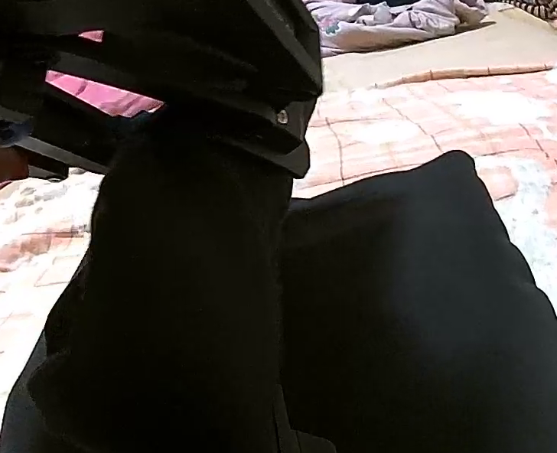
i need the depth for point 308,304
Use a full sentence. The distance from the camera to point 308,304 comes out to 19.3 centimetres.
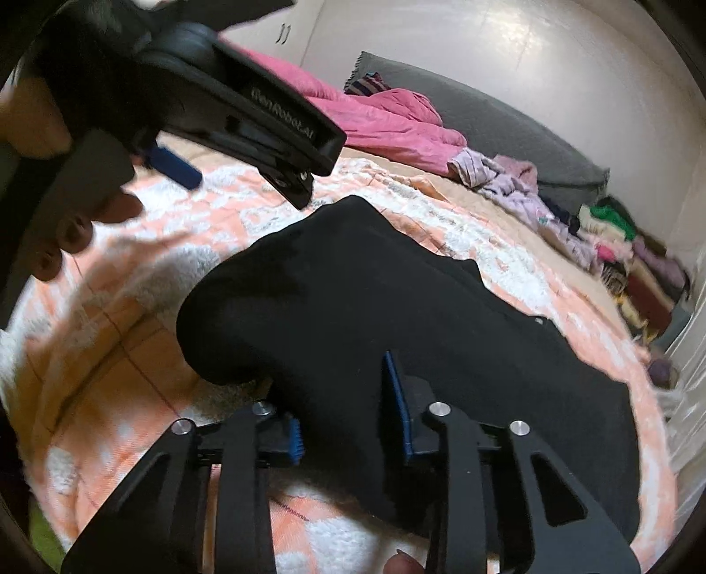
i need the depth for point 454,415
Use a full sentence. The distance from the camera to point 454,415 comes out to 7.4 centimetres.
